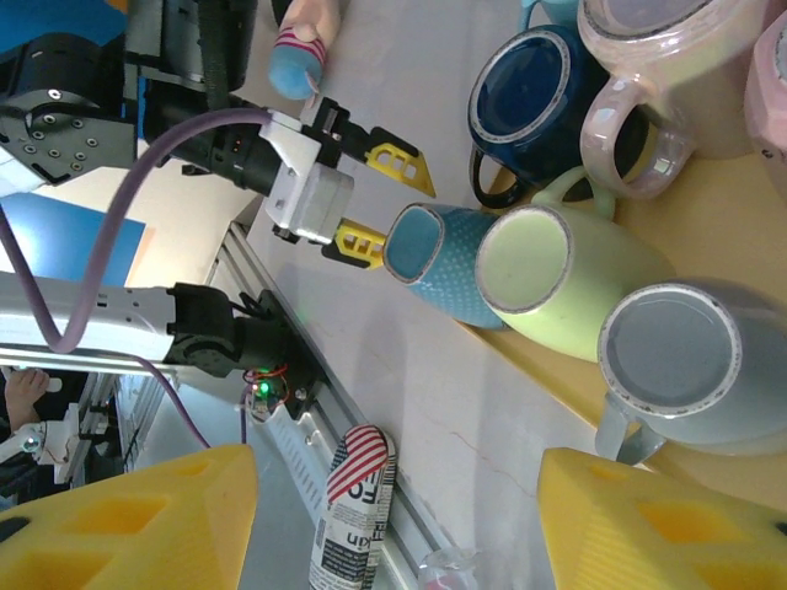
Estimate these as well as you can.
Query: Counting pixel columns from the left edge, does the mug handle at (621,95) sit in a higher-numbered column than the dotted blue mug at (433,242)?
A: no
B: yes
Result: B
Query: Measuring in pixels up from the bottom edge of the photo, is the dotted blue mug at (433,242) at a greater height than the mug handle at (621,95)?
A: no
B: yes
Result: A
Query: Taking x as the pixel column, increasing rightward, which object would argmin over x return: the mug handle at (621,95) or the dotted blue mug at (433,242)?
A: the mug handle
B: the dotted blue mug
Result: B
